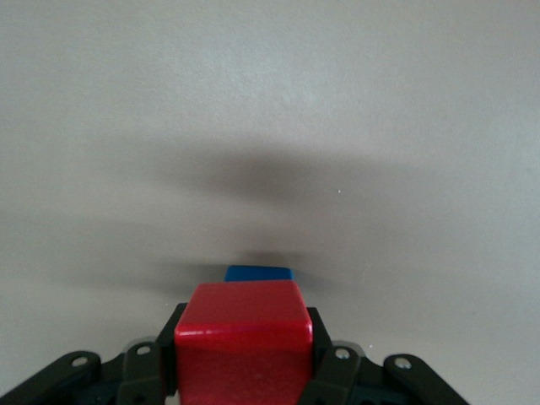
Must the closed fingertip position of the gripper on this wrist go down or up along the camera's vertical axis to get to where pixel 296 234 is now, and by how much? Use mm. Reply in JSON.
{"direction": "up", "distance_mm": 37}

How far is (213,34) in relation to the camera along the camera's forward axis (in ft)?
0.686

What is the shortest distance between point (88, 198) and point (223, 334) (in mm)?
169

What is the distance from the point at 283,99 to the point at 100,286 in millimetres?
197

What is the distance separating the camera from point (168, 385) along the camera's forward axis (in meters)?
0.123

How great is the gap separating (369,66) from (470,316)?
0.208 m

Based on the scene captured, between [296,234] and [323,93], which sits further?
[296,234]

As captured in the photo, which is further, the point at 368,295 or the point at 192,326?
the point at 368,295

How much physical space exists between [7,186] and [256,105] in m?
0.188

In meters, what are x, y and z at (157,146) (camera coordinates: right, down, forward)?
(-0.080, -0.040, 0.226)

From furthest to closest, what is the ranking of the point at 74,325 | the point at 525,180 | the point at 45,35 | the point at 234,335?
the point at 74,325, the point at 525,180, the point at 45,35, the point at 234,335

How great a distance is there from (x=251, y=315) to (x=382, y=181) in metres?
0.147

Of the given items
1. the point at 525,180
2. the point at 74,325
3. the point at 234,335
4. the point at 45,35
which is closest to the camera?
the point at 234,335

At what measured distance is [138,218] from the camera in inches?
9.39

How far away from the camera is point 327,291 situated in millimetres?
252

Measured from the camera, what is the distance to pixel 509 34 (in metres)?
0.209

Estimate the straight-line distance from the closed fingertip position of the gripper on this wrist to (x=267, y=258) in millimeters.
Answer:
84

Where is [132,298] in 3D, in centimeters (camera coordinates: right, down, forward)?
(-10.9, 7.4, 25.4)

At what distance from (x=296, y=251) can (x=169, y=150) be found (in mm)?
117

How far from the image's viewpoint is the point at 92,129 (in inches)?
8.79

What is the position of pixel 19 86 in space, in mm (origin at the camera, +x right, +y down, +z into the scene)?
(-169, -79, 217)

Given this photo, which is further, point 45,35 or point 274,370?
point 45,35

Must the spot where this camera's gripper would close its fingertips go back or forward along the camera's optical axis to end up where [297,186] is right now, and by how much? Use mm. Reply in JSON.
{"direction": "forward", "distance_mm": 69}

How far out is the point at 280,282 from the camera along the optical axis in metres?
0.164

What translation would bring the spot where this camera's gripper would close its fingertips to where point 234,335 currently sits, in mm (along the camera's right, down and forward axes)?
(-3, -10, -41)

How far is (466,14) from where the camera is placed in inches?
8.13

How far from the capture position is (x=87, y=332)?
0.857 feet
